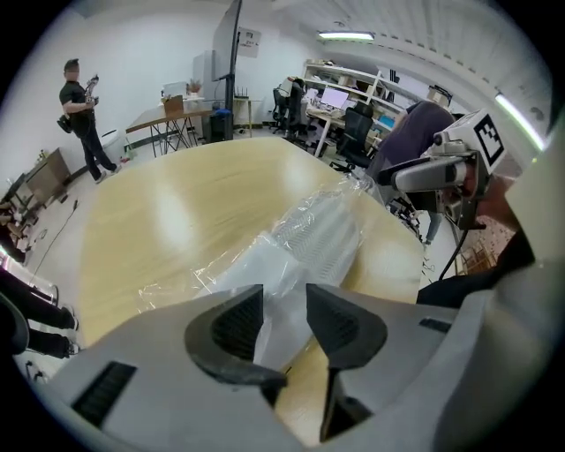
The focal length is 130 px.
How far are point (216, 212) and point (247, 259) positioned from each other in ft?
0.34

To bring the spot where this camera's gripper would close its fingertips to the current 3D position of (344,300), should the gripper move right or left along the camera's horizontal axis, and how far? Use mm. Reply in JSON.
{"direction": "right", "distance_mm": 28}

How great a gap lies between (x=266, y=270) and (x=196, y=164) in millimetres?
297

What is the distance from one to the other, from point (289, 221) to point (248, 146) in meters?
0.31

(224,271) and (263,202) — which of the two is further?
(263,202)

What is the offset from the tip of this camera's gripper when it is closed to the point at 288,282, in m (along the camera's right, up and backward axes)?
(-0.004, -0.006, -0.011)

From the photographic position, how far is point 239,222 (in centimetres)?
19.8

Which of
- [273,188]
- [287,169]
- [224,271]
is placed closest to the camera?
[224,271]

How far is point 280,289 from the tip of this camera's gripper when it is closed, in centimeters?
1.8

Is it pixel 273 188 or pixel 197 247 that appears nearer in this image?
pixel 197 247

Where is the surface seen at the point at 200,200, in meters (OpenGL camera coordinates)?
(-0.143, 0.036, -0.206)

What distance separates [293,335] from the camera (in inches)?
4.46

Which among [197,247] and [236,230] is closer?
[197,247]

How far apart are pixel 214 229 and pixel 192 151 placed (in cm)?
28.3

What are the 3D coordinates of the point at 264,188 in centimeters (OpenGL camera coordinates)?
(-4.0, 6.6, -26.0)

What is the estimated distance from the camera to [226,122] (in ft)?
4.87

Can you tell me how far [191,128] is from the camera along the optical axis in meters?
2.25

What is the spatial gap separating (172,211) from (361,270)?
318 mm

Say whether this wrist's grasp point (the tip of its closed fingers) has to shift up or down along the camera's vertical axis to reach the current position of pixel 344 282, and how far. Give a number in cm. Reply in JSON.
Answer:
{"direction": "down", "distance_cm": 3.4}

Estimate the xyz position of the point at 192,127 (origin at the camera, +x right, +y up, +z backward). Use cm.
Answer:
(-200.2, 206.5, -222.5)

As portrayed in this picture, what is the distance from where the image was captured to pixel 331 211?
0.736ft

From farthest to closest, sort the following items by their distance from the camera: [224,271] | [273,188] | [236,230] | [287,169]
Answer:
1. [287,169]
2. [273,188]
3. [236,230]
4. [224,271]

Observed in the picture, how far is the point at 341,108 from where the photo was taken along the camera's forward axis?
2.15 m

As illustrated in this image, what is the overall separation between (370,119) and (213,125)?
8.065 ft

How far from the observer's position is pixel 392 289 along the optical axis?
17.4 cm

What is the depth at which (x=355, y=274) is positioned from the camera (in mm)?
181

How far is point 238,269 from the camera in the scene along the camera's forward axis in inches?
5.36
